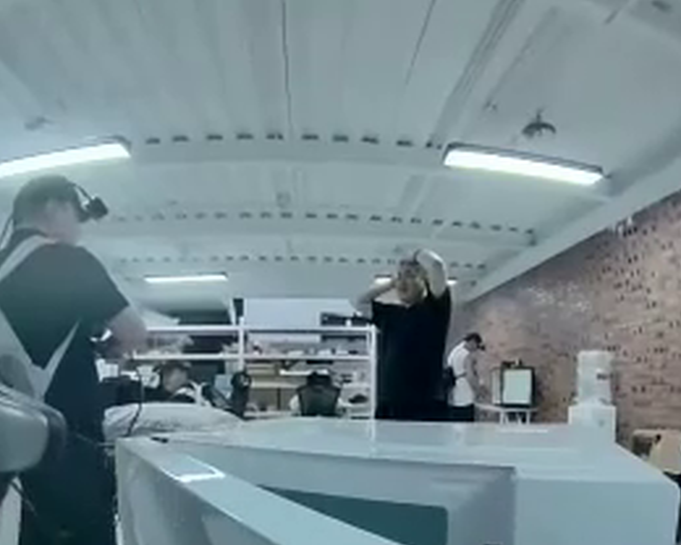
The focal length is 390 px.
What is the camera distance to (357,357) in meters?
4.945

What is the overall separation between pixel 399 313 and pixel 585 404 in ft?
6.543

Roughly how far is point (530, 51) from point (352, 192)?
212.7cm

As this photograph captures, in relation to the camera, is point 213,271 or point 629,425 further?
point 213,271

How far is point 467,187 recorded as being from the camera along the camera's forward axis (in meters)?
3.721

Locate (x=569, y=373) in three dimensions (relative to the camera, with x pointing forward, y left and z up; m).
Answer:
(3.549, -2.338, -0.925)

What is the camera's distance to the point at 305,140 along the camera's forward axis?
320.7cm

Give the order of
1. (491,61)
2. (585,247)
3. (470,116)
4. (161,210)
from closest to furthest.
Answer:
(491,61) → (470,116) → (585,247) → (161,210)

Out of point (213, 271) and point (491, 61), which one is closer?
point (491, 61)

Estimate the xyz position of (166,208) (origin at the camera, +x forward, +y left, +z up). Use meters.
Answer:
(4.225, 1.850, 0.740)

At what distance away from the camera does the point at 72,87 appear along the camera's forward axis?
241.1 cm

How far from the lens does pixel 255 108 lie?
2.836 metres

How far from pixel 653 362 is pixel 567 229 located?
5.692ft

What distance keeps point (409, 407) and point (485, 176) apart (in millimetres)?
2457

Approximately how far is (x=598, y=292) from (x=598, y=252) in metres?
0.372

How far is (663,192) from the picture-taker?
2.554m

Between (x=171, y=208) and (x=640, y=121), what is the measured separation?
169.36 inches

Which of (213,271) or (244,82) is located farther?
(213,271)

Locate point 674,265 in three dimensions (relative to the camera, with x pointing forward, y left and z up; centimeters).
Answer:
(242.2, -243.4, 19.7)

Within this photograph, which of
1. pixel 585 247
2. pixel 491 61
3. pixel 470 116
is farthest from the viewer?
pixel 585 247

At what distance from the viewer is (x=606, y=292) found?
3.164 meters

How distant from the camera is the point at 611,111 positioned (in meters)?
2.452

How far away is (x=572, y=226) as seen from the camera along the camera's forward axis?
3.737m
